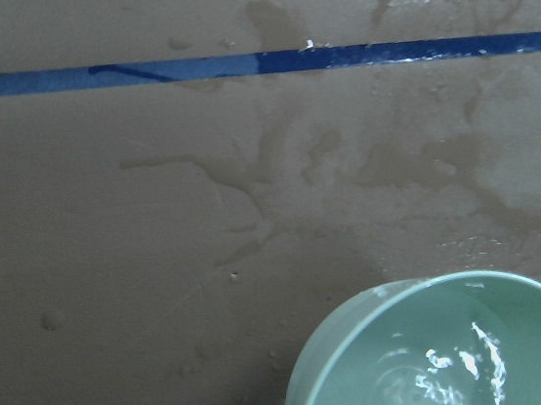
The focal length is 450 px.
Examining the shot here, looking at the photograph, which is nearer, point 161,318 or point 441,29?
point 161,318

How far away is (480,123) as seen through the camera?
23.0 cm

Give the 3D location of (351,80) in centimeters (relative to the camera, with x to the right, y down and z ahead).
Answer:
(3.8, -5.8, 21.7)

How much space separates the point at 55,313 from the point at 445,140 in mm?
200

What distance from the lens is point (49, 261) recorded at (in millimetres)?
196

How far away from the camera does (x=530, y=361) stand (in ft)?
0.65

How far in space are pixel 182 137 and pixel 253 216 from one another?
49mm

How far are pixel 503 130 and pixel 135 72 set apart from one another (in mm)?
182

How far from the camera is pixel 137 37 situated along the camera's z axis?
0.20 meters

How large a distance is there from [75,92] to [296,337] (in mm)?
150

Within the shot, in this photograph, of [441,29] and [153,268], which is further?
[441,29]

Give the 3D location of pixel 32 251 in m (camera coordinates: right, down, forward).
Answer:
(-0.103, 0.021, 0.195)

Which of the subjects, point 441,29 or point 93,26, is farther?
point 441,29

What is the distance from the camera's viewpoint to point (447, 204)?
0.23 meters

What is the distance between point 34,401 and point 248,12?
199mm

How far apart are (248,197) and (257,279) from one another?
0.04 metres

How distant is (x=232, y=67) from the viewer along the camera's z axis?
0.21 metres

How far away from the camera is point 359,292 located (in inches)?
8.68

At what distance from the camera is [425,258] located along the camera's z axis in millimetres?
226

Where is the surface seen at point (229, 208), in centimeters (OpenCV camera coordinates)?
(-1.9, 0.3, 20.9)

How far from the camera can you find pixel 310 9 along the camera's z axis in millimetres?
213
